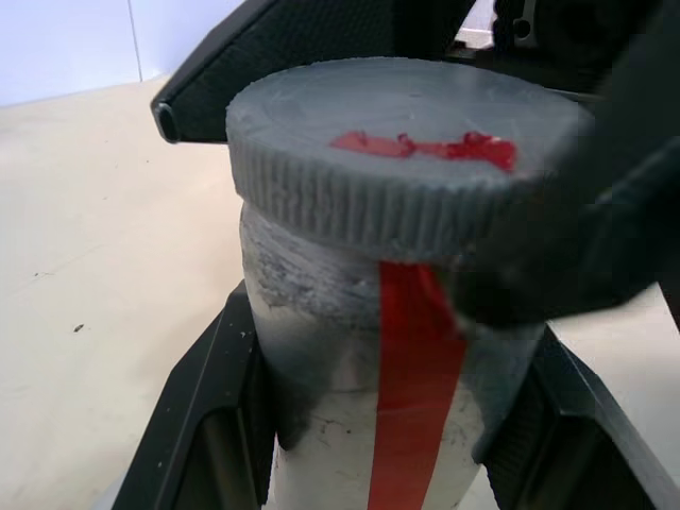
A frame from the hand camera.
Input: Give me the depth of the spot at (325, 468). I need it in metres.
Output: 0.067 metres
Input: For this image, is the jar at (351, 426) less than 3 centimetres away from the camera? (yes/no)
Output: No
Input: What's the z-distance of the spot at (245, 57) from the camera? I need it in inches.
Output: 2.5 inches
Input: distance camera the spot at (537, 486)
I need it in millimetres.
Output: 62 millimetres
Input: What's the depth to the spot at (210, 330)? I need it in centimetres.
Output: 6.9 centimetres
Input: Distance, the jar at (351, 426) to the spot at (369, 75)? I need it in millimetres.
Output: 52 millimetres
